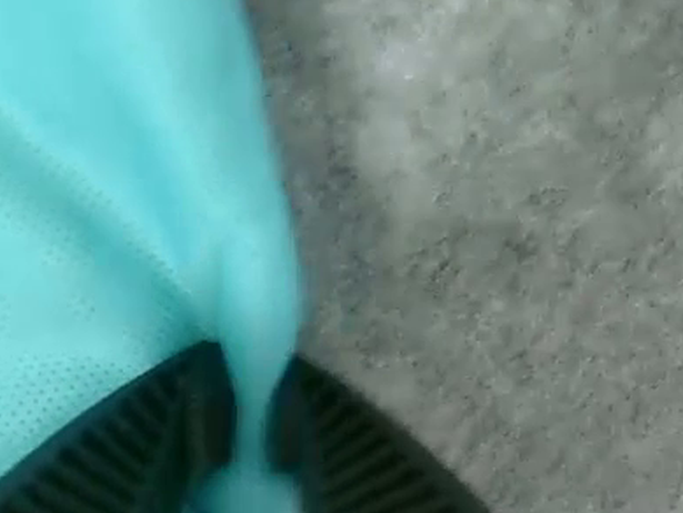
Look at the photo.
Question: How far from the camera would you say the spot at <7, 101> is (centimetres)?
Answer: Approximately 12.3cm.

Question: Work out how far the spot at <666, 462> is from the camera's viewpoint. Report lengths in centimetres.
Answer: It's roughly 18.3cm from the lens.

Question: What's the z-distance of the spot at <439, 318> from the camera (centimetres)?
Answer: 15.9cm or so.

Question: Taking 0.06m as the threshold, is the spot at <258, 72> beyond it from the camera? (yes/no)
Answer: yes

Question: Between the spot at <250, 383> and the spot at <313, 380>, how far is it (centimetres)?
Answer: Estimated: 1.2cm.

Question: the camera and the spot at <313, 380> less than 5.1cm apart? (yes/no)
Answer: no

